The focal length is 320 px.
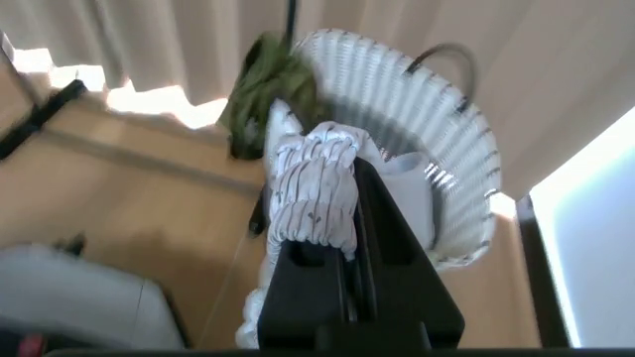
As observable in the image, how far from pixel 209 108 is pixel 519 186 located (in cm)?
99.8

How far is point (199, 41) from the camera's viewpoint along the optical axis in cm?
86.4

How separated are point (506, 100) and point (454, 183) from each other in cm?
42.6

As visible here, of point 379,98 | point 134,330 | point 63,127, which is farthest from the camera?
point 63,127

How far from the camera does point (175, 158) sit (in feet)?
2.939

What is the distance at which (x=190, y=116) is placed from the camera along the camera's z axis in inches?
38.73

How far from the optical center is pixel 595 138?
2.656 ft

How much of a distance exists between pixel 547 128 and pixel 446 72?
12.28 inches

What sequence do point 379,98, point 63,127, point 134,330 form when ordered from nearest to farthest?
1. point 134,330
2. point 379,98
3. point 63,127

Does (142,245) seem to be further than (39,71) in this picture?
No

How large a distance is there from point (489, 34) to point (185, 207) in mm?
856

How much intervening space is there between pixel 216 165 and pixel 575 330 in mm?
1006

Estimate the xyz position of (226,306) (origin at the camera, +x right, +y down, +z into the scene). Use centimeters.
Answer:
(-19.7, 28.5, 71.9)

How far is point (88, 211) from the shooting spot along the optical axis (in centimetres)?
78.0

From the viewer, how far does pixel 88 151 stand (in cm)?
86.8

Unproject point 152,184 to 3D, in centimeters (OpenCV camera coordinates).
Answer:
(-42.6, 1.4, 84.2)

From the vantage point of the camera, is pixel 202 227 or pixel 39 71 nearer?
pixel 202 227

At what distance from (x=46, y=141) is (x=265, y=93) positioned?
755mm

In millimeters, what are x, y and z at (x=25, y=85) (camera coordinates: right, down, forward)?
(-851, -277, 938)

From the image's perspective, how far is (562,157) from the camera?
2.896 feet

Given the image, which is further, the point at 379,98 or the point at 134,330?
the point at 379,98

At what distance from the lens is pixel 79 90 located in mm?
978

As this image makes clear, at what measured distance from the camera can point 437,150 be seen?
2.008 ft
